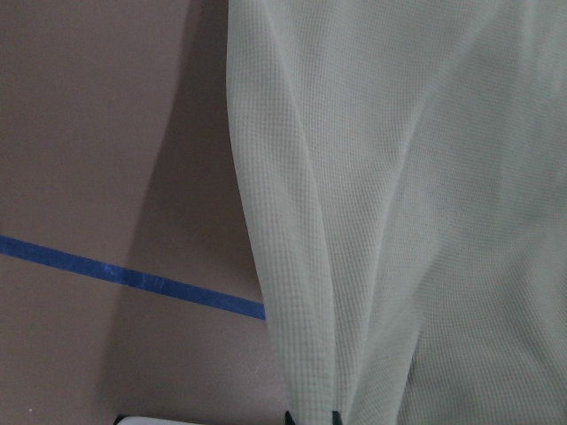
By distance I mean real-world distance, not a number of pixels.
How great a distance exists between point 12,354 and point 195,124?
0.515 ft

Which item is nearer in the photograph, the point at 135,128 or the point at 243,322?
the point at 135,128

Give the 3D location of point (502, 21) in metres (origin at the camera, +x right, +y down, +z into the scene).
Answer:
(0.142, -0.126, 0.266)

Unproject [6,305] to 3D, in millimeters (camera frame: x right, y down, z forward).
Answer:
(-146, 48, 215)

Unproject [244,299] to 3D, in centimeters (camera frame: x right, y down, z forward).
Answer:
(-2.4, 5.0, 24.4)

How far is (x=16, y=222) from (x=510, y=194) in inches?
11.46

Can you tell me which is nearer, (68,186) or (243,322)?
(68,186)

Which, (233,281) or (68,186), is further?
(233,281)

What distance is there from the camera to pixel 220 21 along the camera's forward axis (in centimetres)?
22.9

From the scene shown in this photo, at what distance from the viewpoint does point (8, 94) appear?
8.24 inches

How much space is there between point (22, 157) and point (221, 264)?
11.8cm

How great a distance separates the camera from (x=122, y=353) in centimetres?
23.0

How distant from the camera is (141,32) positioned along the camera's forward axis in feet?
0.723

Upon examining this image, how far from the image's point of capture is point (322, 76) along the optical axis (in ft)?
0.755

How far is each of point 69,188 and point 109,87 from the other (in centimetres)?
5.8

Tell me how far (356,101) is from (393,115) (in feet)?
0.079

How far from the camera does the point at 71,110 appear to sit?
21.6 centimetres

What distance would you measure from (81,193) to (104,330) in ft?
0.250

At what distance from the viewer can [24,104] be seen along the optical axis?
21.1 cm

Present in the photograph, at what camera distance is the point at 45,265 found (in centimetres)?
21.8

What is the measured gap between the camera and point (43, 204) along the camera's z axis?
0.707 ft
